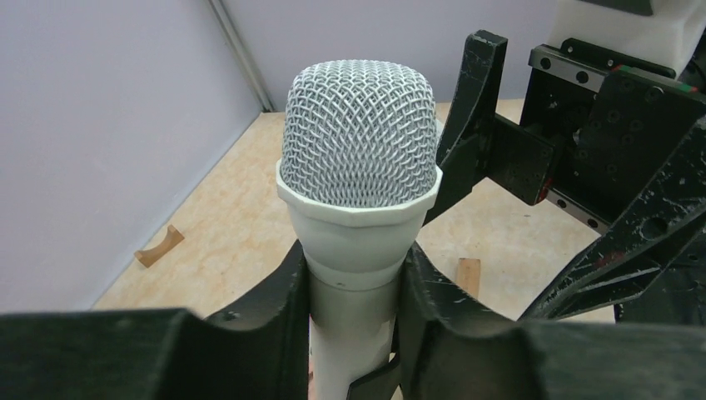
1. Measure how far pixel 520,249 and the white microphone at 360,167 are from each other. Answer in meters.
0.404
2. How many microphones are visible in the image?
One
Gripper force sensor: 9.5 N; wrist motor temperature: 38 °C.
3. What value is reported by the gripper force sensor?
9.5 N
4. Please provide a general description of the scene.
A white microphone with a silver mesh head is held upright between dark gripper fingers in the foreground. Behind it, black mechanical robot parts appear on the right above a light wood-toned surface. Small wooden pieces rest on that surface, and pale walls are visible in the background.
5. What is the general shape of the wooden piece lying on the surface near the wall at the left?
A small block with a curved cutout
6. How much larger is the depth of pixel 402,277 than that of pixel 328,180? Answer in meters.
0.027
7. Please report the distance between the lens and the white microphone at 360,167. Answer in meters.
0.087
